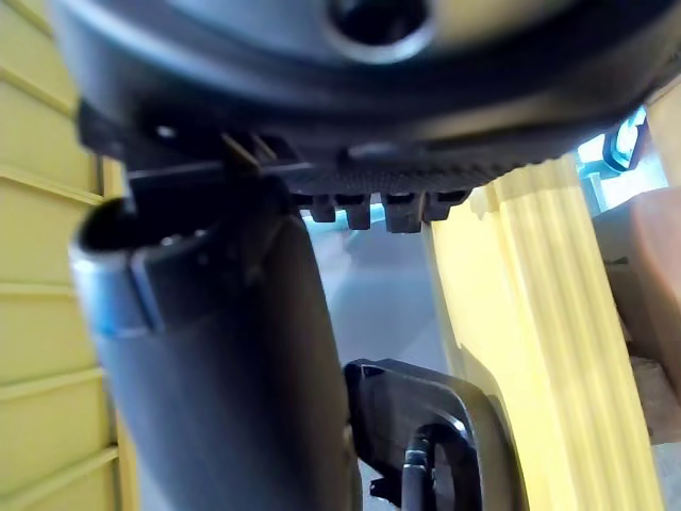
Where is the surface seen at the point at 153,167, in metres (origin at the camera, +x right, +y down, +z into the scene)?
(-0.031, -0.015, 0.052)

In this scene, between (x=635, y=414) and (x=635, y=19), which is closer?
(x=635, y=19)

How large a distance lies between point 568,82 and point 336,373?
7.1cm

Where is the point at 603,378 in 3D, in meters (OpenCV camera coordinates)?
(0.125, 0.056, 0.156)

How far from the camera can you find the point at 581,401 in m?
0.158

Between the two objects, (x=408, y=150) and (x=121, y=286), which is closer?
(x=121, y=286)

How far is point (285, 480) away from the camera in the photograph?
0.061 meters

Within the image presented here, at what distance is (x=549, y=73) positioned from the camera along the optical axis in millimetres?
46

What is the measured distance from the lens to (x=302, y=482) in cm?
6.4

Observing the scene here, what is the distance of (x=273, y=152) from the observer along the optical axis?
6.1 centimetres

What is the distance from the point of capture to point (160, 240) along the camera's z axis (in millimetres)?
44

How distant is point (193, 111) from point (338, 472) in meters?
0.077

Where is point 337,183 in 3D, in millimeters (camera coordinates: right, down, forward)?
(-2, -19, 76)

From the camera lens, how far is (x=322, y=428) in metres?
0.065

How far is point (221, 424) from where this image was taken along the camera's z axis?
0.155 feet

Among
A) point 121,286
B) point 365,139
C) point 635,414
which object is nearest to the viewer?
point 121,286

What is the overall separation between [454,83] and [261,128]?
3.2cm

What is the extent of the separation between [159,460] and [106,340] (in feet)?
0.084

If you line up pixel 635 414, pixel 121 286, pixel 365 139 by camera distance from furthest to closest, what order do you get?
pixel 635 414 → pixel 365 139 → pixel 121 286

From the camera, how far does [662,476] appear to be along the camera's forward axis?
0.204 metres

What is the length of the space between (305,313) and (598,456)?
0.178m

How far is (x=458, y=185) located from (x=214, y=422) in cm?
7.1

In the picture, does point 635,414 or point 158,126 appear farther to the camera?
point 635,414
